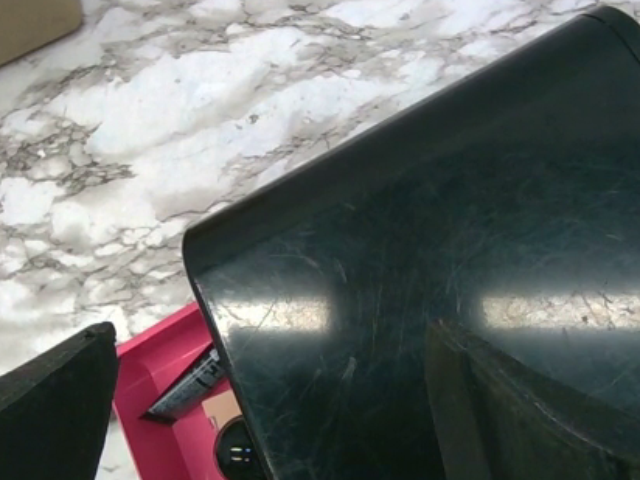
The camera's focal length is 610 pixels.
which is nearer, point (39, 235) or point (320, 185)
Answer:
point (320, 185)
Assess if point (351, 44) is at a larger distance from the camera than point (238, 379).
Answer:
Yes
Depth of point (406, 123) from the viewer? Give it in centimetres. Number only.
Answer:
23.7
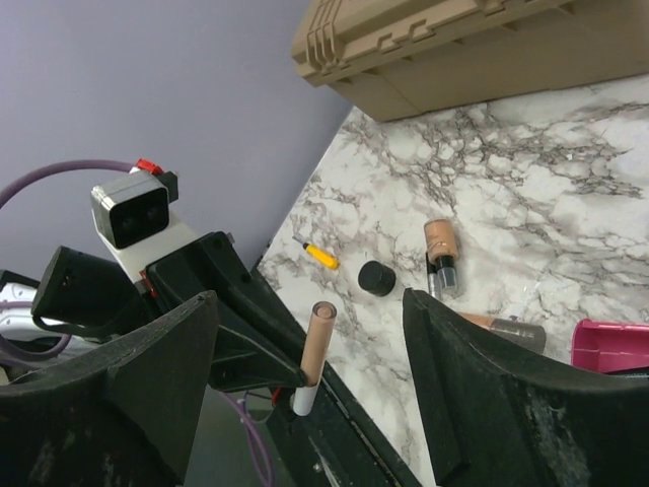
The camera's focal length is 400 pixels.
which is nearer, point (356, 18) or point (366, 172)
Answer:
point (356, 18)
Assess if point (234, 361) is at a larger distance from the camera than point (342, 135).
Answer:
No
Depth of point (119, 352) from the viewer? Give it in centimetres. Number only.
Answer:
8.8
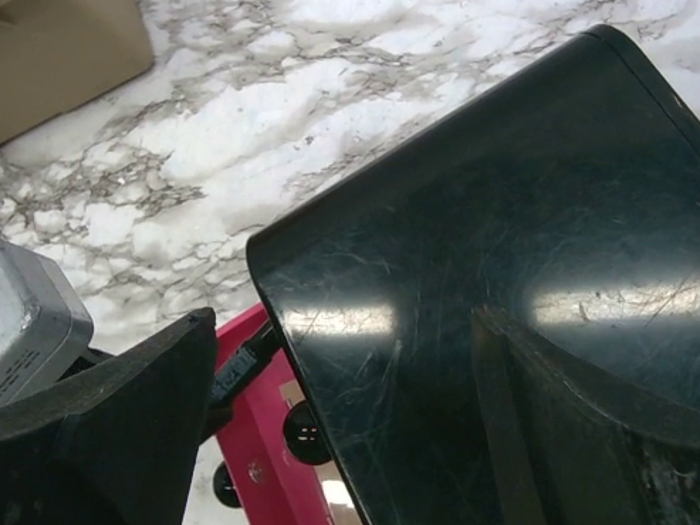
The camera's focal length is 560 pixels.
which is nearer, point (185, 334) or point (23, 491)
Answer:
point (23, 491)
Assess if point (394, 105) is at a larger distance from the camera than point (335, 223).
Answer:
Yes
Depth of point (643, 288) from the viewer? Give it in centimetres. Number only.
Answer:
19.9
